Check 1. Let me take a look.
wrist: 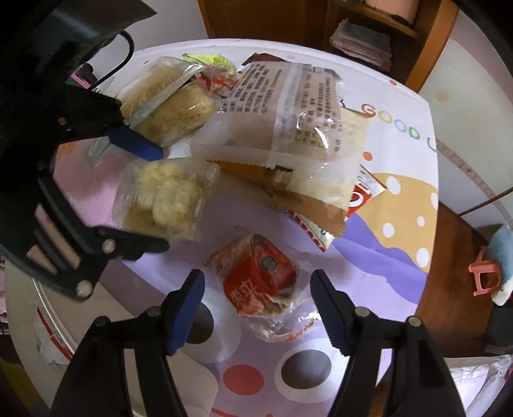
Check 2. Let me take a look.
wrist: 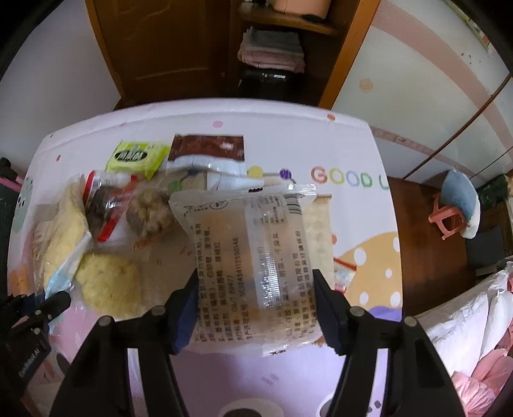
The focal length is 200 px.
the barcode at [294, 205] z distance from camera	0.12 m
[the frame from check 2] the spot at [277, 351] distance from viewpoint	0.10 m
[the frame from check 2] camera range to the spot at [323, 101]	0.56 m
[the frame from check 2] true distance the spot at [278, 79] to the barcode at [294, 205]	0.84 m
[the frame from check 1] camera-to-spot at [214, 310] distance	0.14 m
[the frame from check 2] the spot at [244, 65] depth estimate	0.66 m
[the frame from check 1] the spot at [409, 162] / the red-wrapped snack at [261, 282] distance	0.19 m
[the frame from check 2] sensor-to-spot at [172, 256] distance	0.17 m
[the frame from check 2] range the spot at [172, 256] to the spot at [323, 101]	0.67 m
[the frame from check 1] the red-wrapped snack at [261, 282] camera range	0.11 m
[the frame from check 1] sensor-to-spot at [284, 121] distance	0.10 m
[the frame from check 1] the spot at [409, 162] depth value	0.15 m
